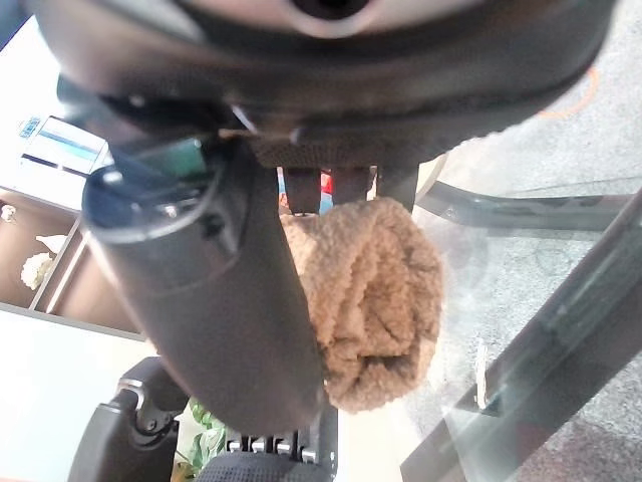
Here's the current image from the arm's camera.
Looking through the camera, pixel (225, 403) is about 3.3 inches away.
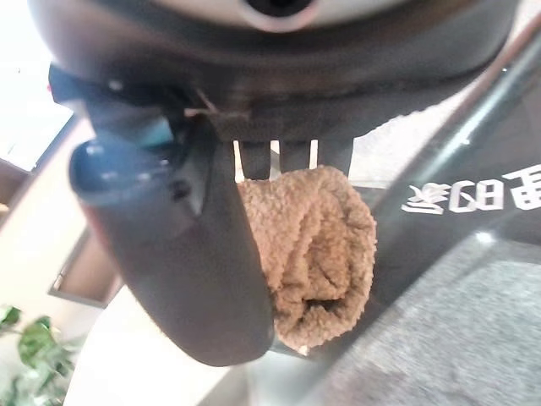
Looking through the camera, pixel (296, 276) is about 3.4 inches away.
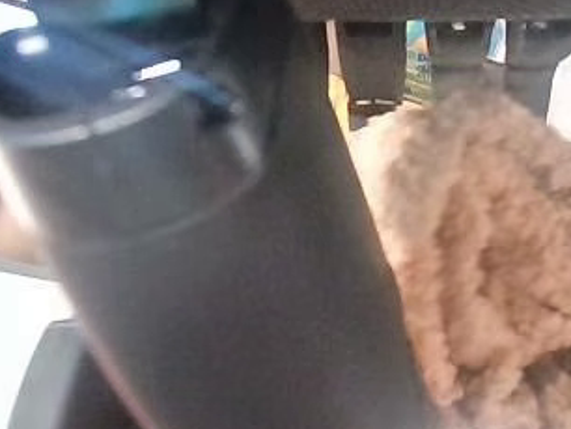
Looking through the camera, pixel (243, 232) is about 2.6 inches away.
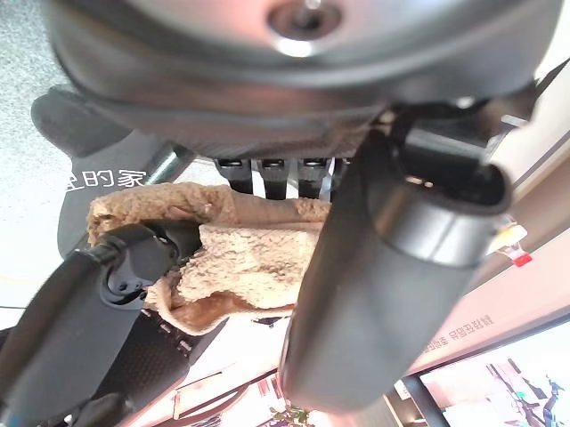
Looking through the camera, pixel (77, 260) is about 4.3 inches away.
